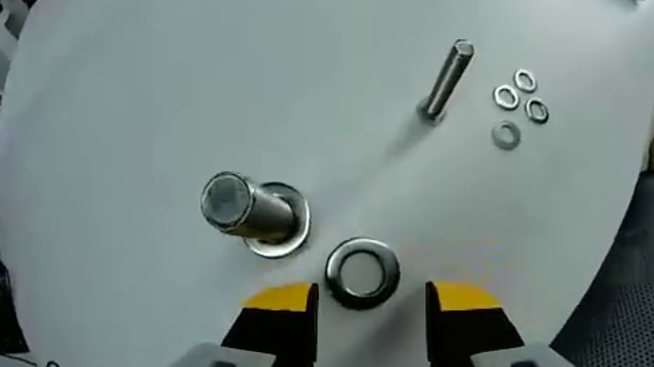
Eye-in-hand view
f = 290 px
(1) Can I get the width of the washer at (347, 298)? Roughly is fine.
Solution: Just about 4 centimetres.
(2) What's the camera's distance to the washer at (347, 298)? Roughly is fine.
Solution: The depth is 13 centimetres.
